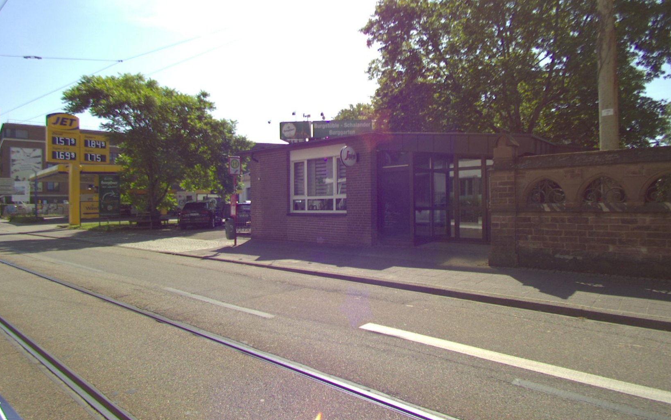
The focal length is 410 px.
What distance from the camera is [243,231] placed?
1726cm

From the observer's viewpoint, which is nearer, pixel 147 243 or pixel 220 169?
pixel 147 243

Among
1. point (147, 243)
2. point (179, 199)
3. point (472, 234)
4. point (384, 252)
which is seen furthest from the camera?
point (179, 199)

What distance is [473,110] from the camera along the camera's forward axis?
20.1 metres

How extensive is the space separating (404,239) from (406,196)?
122cm

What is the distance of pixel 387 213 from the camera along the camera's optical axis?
12.4m

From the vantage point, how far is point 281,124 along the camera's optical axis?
14.4 m

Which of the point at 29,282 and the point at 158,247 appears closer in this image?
the point at 29,282

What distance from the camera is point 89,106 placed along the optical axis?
70.2 ft

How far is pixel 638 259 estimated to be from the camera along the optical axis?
7504 mm

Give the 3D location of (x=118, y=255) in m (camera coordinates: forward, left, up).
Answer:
(12.85, 6.98, -1.42)

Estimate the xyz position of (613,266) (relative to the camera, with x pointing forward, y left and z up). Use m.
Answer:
(7.68, -5.05, -1.00)

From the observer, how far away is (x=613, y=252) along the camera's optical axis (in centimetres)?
771

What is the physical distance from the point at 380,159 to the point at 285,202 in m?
4.10

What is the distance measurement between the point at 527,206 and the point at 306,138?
26.1 ft

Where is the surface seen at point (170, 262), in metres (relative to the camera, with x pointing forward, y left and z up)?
(11.27, 4.61, -1.41)

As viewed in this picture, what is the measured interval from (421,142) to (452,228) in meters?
3.56

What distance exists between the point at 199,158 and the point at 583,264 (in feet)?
67.7

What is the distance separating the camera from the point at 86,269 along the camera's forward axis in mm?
9778

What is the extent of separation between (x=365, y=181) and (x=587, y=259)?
20.4ft

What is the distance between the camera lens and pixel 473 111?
2009cm

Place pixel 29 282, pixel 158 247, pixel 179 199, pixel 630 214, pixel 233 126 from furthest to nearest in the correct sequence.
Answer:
1. pixel 179 199
2. pixel 233 126
3. pixel 158 247
4. pixel 29 282
5. pixel 630 214

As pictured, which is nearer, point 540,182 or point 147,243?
point 540,182
